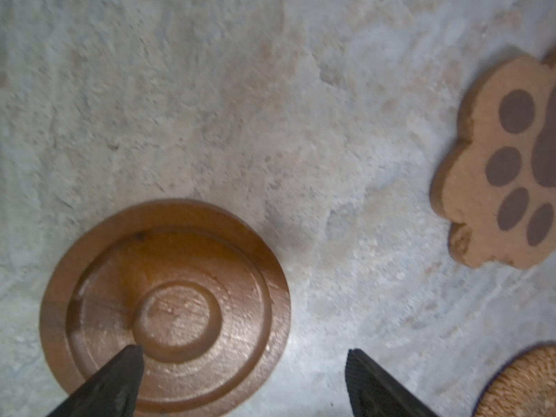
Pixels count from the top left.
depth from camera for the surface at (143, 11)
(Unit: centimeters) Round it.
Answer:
9
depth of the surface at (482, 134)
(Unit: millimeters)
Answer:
136
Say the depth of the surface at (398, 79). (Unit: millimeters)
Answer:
124
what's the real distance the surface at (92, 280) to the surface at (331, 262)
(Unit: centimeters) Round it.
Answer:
12
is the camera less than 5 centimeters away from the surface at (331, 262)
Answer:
No
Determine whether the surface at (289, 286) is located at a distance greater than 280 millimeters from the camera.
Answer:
No
